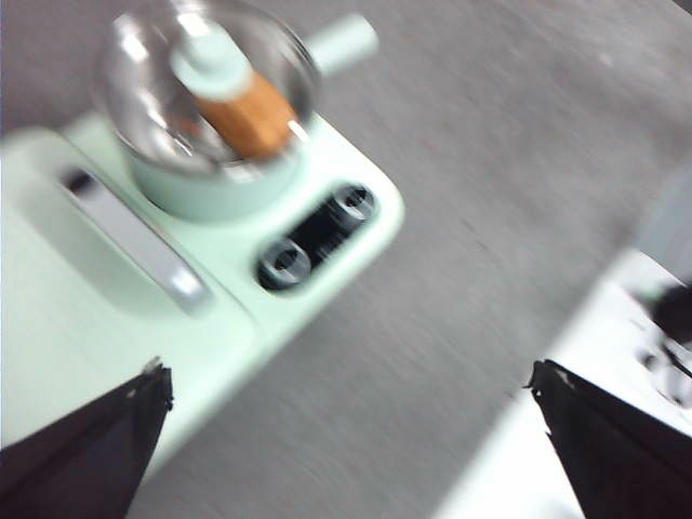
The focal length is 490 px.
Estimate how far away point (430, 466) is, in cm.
44.0
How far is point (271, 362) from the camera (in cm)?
44.3
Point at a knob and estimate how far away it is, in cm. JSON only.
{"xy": [284, 262], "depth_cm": 40.1}
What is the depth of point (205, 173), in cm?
33.4
